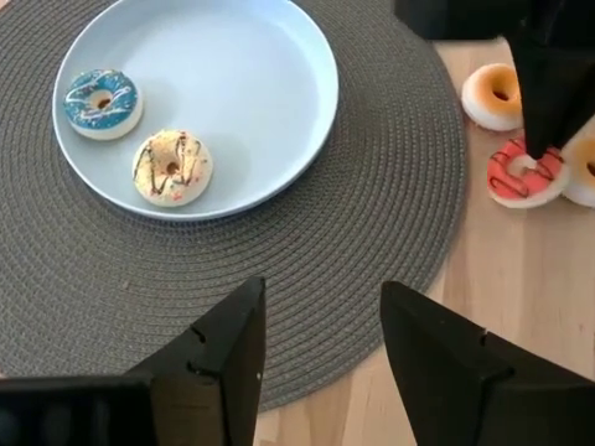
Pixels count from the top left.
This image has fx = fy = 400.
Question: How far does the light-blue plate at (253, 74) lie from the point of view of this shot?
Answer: 28.0 centimetres

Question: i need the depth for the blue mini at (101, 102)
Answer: 26.0 centimetres

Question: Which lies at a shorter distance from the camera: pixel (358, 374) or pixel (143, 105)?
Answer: pixel (358, 374)

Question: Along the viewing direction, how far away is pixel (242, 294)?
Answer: 9.2 centimetres

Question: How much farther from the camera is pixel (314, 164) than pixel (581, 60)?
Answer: 7.2 centimetres

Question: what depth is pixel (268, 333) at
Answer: 22.6 centimetres

